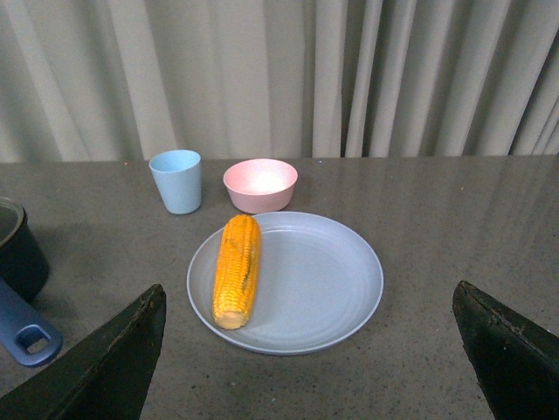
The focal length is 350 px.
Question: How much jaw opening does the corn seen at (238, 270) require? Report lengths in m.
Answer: About 0.046 meters.

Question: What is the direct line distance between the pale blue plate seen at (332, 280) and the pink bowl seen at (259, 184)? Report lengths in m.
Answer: 0.247 meters or so.

